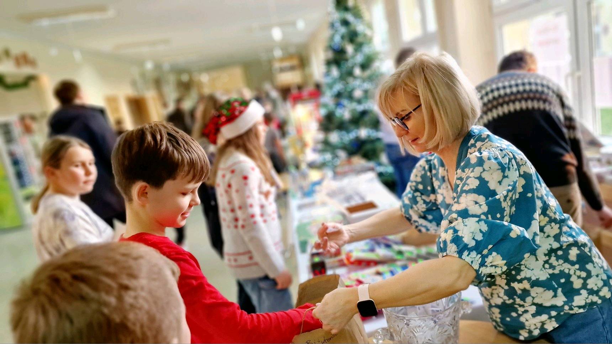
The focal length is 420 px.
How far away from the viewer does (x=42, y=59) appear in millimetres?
8391

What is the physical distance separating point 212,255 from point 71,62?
23.8 ft

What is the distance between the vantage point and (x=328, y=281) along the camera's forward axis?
1113 millimetres

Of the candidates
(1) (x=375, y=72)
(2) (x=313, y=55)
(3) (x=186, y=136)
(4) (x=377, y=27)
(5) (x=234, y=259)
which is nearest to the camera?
(3) (x=186, y=136)

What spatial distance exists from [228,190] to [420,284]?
3.94 ft

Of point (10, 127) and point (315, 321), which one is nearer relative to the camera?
point (315, 321)

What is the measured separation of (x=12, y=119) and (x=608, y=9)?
8.89 metres

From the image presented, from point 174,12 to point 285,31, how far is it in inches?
188

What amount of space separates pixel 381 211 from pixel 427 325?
450 mm

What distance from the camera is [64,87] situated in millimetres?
3531

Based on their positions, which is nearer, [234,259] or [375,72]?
[234,259]

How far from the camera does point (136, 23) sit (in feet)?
23.7

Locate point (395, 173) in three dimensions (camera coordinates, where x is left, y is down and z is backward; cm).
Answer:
(-91, 1, -431)

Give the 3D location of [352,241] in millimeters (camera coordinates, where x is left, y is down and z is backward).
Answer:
(-156, 233, -1407)

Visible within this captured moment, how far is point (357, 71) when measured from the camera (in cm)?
519

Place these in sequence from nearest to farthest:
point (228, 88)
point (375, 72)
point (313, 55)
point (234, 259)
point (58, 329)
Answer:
point (58, 329)
point (234, 259)
point (375, 72)
point (313, 55)
point (228, 88)

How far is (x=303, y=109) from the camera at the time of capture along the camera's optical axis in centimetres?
711

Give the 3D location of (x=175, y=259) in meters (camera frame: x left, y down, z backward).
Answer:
(0.29, 0.19, -0.93)

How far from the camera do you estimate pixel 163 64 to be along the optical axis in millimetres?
16469

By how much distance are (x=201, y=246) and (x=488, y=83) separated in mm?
3973

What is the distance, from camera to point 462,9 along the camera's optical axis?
10.4ft

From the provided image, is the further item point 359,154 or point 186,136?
point 359,154

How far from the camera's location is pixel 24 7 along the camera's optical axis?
541 centimetres
